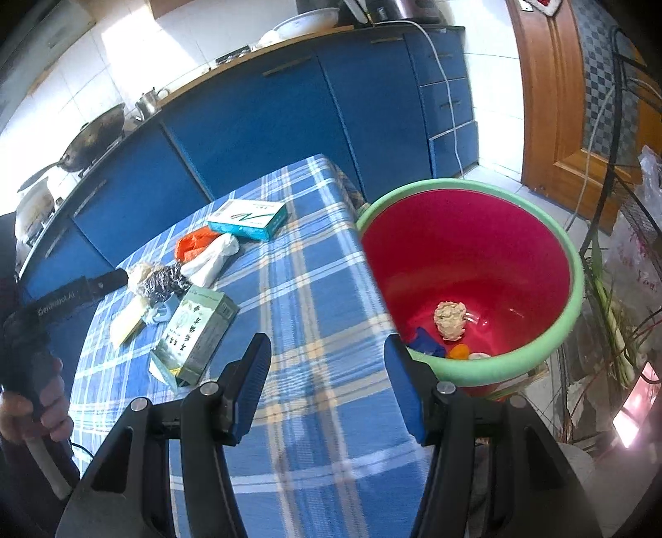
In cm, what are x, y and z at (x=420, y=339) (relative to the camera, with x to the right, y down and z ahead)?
(15.4, 10.9, 39.4)

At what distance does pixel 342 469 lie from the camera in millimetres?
112

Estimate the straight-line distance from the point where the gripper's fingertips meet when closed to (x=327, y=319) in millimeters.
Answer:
55

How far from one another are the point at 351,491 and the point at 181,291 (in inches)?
10.30

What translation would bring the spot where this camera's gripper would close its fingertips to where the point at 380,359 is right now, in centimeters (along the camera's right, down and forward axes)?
(3.1, 1.7, 2.1)

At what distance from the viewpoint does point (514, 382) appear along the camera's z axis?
30.0 cm

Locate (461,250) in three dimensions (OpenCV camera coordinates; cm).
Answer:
(19.5, -3.3, 33.4)

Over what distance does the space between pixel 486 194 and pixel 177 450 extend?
41.9cm

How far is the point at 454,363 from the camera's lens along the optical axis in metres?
0.148

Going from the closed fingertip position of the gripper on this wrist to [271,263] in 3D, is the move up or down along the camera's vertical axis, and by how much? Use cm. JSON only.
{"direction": "up", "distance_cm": 4.7}

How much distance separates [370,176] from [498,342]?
2.378 feet

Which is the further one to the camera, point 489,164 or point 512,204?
point 489,164

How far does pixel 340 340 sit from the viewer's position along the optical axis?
0.169 metres

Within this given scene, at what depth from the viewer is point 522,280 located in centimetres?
27.1

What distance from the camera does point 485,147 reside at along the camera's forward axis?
1.025 meters

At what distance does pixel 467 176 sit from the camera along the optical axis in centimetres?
110.1

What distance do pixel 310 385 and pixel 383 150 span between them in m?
0.885

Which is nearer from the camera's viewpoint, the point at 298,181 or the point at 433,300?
the point at 298,181

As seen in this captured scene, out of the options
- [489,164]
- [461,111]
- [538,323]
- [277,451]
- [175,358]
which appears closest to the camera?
[277,451]

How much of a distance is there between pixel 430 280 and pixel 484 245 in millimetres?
111

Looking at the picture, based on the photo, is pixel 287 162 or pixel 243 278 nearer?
pixel 243 278

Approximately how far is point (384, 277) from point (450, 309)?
15.3 centimetres

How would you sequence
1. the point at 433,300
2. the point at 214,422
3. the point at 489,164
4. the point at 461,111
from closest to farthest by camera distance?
the point at 214,422
the point at 433,300
the point at 461,111
the point at 489,164

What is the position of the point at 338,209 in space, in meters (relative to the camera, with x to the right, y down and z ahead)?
(0.011, -0.070, 0.270)

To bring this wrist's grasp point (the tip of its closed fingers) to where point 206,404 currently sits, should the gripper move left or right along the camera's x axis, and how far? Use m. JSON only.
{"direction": "left", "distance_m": 0.041}

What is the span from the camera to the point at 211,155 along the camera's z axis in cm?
57.5

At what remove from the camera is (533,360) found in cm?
12.2
